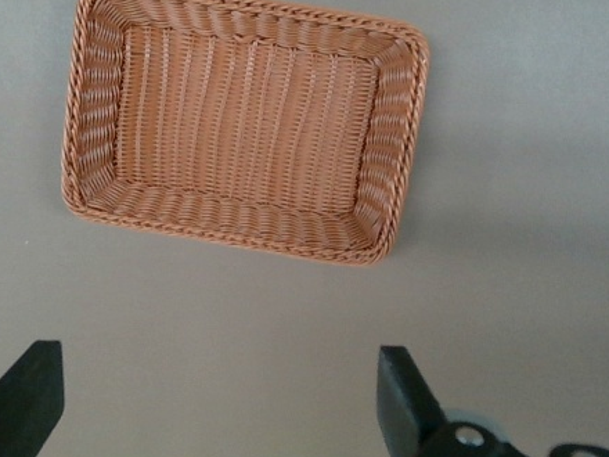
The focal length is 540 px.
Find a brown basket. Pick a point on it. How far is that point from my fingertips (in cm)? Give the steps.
Where the fingertips would meet: pixel (221, 375), depth ≈ 16.4 cm
Brown basket: pixel (245, 121), depth ≈ 58.5 cm
Ahead = object depth - fingertip depth = 58.5 - 16.4 = 42.1 cm
Right of the fingertips ≈ 0.0 cm
Down from the fingertips ≈ -11.8 cm
Total distance = √(ahead² + right² + down²) = √(42.1² + 0.0² + (-11.8)²) = 43.7 cm
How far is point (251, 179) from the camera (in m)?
0.60
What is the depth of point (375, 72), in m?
0.57
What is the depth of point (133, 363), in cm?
63.6
